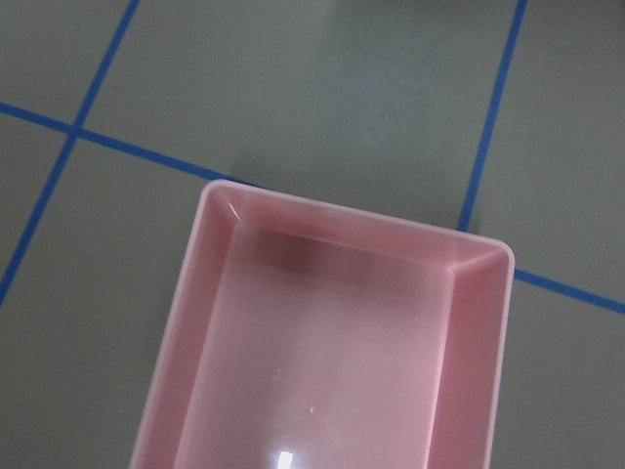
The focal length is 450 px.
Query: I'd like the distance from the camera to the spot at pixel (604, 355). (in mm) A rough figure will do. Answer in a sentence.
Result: That's 436 millimetres.
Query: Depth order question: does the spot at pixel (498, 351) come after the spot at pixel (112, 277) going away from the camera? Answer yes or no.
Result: no
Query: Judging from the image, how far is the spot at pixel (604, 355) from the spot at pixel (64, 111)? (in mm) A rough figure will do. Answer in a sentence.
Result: They're about 590 millimetres apart.
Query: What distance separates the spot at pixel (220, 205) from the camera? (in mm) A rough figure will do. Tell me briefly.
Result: Depth: 381 millimetres.
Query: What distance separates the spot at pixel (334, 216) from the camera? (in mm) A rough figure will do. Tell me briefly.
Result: Around 371 millimetres.
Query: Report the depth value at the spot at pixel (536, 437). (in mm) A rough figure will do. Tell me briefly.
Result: About 419 millimetres from the camera.
